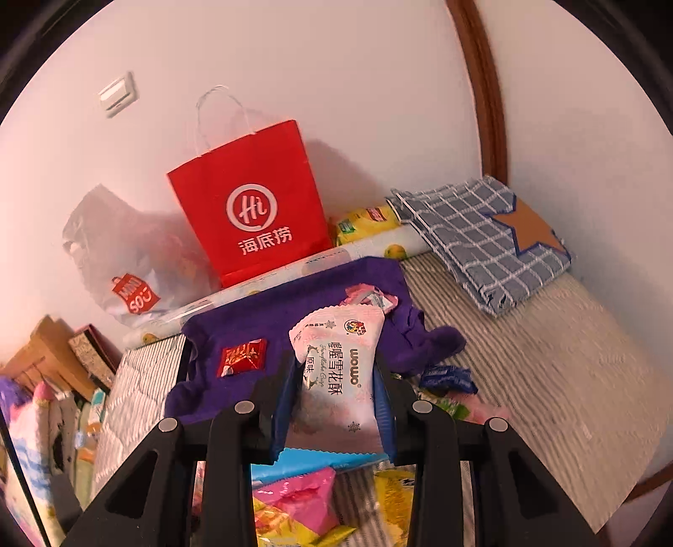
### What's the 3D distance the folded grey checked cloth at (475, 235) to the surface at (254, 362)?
About 41.1 centimetres.

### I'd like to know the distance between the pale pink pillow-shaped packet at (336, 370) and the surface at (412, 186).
About 57.2 centimetres.

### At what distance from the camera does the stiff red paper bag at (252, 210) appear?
About 40.3 centimetres.

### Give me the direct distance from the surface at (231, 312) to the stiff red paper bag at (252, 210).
About 17.5 centimetres.

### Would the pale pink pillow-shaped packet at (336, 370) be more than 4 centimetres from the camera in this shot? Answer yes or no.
Yes.

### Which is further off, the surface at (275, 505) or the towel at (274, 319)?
The towel at (274, 319).

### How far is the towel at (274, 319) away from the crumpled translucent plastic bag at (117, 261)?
About 30.6 centimetres.

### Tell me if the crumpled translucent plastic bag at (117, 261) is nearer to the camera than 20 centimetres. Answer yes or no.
No.

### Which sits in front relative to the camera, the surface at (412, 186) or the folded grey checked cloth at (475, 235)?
The folded grey checked cloth at (475, 235).

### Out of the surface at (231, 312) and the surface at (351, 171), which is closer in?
The surface at (231, 312).

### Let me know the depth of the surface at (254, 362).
About 32.9 centimetres.

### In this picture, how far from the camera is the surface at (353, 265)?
About 41.9 centimetres.

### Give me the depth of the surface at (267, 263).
About 46.7 centimetres.

